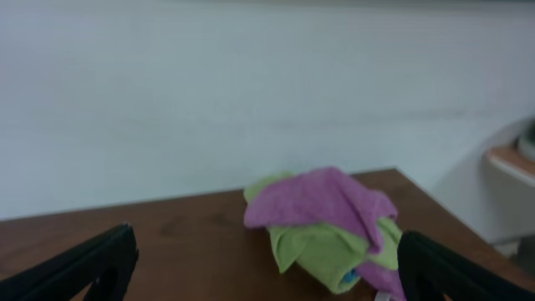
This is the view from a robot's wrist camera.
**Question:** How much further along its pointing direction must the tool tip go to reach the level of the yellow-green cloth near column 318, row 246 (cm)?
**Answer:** 22.5 centimeters

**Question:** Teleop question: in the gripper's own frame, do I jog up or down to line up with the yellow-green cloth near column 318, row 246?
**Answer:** Down

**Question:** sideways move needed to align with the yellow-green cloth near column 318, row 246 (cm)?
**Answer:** Right 7.6 centimeters

